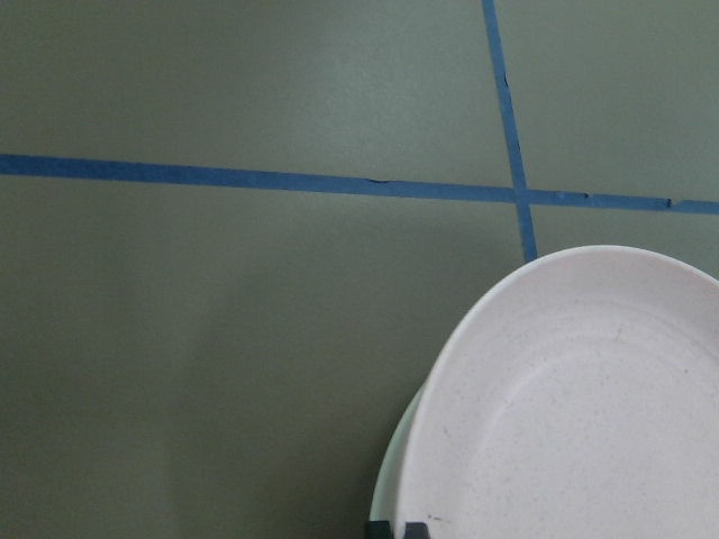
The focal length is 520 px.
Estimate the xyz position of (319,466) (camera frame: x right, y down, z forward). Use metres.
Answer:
(-0.019, 0.093, 0.249)

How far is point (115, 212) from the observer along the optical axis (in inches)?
9.69

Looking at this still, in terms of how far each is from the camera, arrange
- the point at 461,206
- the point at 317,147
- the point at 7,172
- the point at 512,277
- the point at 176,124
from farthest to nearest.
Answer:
the point at 461,206
the point at 317,147
the point at 176,124
the point at 7,172
the point at 512,277

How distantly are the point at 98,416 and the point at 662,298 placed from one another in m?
0.254

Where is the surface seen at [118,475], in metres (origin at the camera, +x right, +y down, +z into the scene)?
(-0.103, 0.086, 0.222)

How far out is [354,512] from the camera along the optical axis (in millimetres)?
249

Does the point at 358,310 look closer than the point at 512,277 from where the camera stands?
No

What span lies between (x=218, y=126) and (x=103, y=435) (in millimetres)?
159

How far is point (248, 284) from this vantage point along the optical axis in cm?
25.9

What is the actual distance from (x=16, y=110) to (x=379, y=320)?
20.1cm

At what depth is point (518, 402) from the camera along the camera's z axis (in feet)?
0.723

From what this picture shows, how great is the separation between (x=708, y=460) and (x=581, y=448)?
0.227 ft

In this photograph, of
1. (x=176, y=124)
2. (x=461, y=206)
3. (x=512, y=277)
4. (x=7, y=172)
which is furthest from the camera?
(x=461, y=206)

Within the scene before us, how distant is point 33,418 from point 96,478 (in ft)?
0.119

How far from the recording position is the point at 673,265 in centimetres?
22.6

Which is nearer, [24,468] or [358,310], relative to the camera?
[24,468]

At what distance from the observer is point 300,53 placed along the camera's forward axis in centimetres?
30.0

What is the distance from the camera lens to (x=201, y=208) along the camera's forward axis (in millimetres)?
260

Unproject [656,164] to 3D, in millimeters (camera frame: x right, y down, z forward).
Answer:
(212, -77, 373)

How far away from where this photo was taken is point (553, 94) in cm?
35.7

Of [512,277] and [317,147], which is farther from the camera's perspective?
[317,147]

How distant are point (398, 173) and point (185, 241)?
124 mm

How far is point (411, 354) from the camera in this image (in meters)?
0.278
